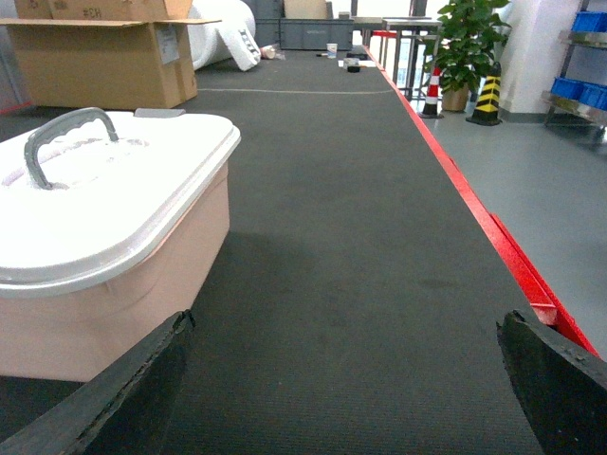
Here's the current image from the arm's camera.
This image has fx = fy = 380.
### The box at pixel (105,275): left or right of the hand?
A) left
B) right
A

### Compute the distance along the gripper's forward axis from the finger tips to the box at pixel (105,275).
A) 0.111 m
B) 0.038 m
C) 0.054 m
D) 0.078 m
A

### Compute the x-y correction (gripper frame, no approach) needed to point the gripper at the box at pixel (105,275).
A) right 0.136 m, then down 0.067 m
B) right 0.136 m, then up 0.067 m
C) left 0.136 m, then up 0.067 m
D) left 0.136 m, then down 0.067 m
D

